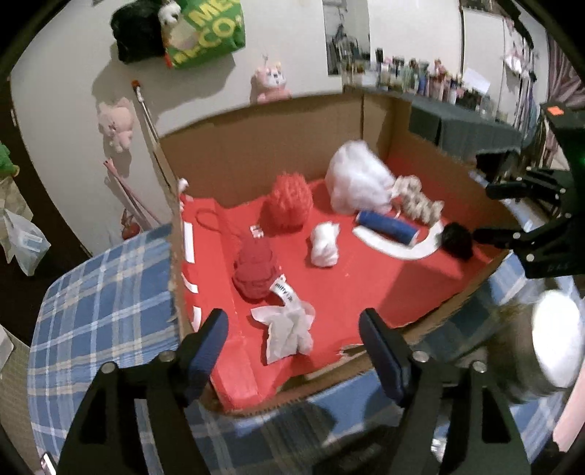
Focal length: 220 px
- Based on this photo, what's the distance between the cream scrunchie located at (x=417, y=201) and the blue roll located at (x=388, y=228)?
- roughly 7.1 cm
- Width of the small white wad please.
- roughly 2.6 cm
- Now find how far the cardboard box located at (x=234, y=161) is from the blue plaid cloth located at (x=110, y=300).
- roughly 25.3 cm
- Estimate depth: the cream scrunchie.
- roughly 26.1 cm
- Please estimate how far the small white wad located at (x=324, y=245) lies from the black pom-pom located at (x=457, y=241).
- roughly 16.0 cm
